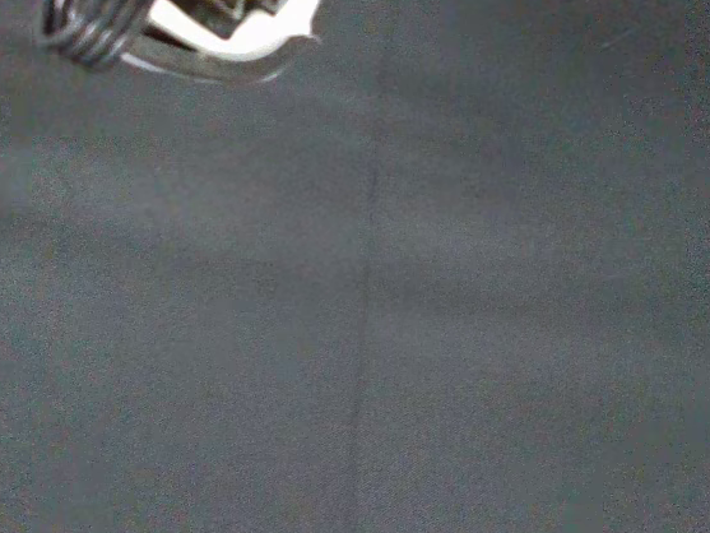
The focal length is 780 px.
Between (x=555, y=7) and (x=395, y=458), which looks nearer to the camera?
(x=395, y=458)

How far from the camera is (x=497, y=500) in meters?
0.300

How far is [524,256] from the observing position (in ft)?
1.146

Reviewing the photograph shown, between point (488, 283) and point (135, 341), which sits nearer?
point (135, 341)

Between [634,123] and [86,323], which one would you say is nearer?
[86,323]

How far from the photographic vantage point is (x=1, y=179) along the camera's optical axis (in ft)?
0.983

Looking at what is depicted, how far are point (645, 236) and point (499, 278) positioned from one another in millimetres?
84

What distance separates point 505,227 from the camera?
0.353 metres

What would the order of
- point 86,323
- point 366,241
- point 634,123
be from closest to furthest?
point 86,323 < point 366,241 < point 634,123

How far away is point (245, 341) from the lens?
11.77 inches

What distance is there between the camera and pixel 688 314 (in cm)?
36.0

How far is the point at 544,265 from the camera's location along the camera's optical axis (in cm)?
35.0

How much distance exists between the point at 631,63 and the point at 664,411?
190 mm

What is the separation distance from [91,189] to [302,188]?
85 mm

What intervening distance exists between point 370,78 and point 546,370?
0.156 metres

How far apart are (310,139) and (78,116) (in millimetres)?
96

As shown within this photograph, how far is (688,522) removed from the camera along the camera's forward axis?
12.49 inches

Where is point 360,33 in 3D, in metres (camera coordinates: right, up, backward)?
(0.002, 0.112, -0.376)

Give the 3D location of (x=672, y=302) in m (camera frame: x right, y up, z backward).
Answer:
(0.147, -0.017, -0.361)

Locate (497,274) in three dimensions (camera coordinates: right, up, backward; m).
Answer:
(0.063, -0.004, -0.342)

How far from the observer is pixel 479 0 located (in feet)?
1.334

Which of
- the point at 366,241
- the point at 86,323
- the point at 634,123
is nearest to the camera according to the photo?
the point at 86,323

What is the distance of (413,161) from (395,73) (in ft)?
0.158
